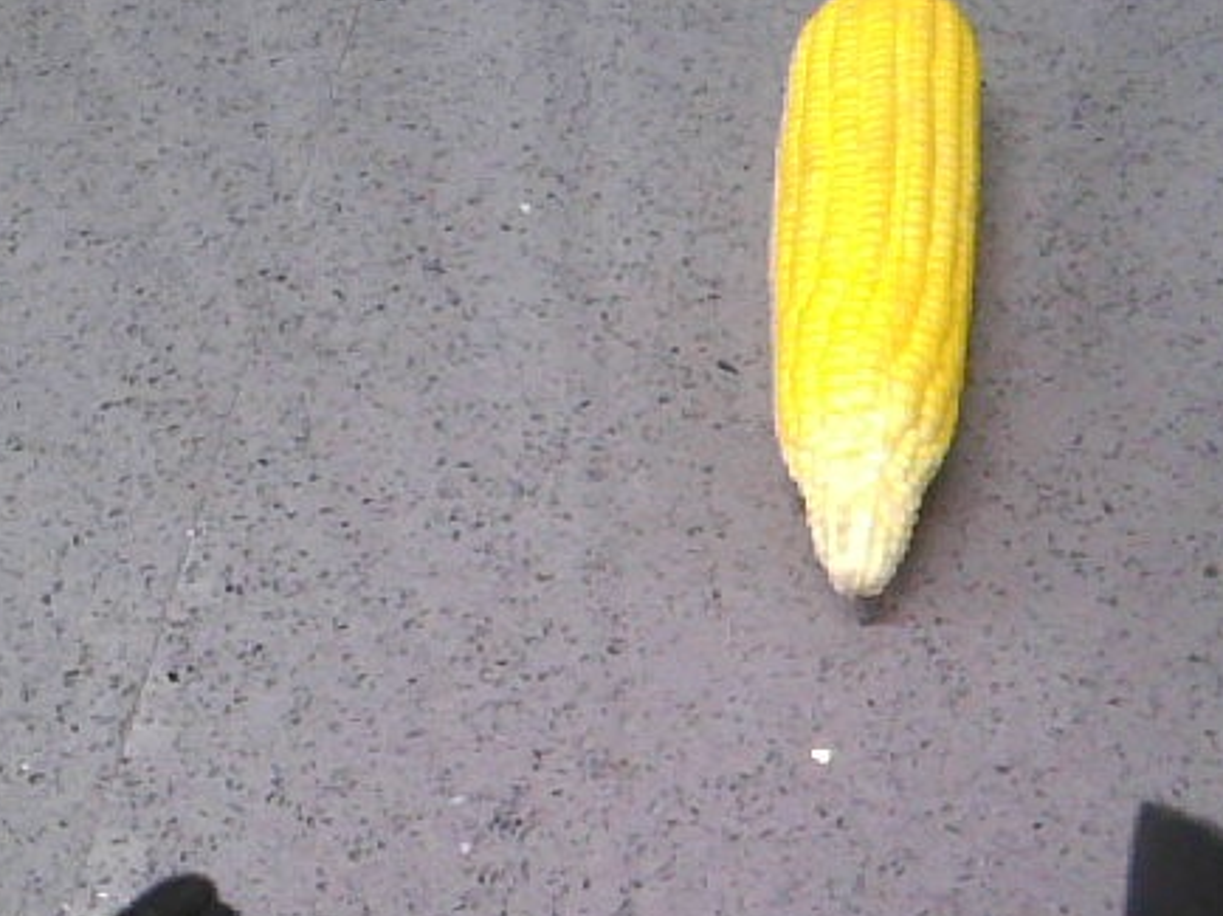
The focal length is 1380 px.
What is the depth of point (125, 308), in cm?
36.4
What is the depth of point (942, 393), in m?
0.30
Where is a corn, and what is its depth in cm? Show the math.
Position in the image: (874, 221)
Endpoints: (774, 286), (971, 290)
Span in the image = √((971 − 774)² + (290 − 286)²) = 197 px
Real span ≈ 4.5 cm
Depth = focal length × real span / span in the image = 1380 × 4.5 / 197 = 31.5 cm
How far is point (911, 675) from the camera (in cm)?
30.2
